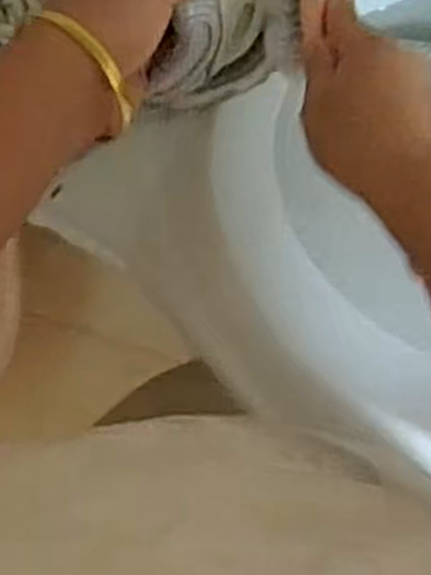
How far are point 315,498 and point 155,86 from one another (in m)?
0.250

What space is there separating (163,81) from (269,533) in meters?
0.274

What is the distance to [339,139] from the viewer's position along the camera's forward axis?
1.311ft

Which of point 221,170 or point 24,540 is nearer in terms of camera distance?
point 24,540

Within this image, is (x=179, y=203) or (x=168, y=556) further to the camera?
(x=179, y=203)

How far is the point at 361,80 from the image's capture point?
0.400 metres

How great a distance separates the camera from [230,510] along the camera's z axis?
0.248 metres

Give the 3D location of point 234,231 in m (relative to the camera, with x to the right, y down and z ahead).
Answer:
(0.011, -0.032, 0.538)

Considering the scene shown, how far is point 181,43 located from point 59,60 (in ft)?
0.268

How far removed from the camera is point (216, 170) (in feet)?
1.754

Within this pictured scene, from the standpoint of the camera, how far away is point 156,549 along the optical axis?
0.731 ft

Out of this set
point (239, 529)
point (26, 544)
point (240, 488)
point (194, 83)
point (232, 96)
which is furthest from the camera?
point (232, 96)

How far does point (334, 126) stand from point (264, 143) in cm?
14.4

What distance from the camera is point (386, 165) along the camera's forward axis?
1.248 ft

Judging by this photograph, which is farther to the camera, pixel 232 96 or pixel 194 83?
pixel 232 96

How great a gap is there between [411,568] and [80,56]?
252mm

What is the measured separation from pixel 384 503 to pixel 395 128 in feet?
0.520

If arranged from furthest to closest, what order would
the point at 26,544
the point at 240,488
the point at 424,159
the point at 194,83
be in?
the point at 194,83, the point at 424,159, the point at 240,488, the point at 26,544

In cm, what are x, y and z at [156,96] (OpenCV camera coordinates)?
(-2.8, -9.3, 46.4)

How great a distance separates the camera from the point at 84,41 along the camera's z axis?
1.294 ft

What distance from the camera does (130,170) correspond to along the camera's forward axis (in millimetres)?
539

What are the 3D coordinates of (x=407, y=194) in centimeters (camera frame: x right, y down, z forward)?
(7.6, -3.7, 37.2)

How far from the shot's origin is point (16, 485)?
0.233 meters
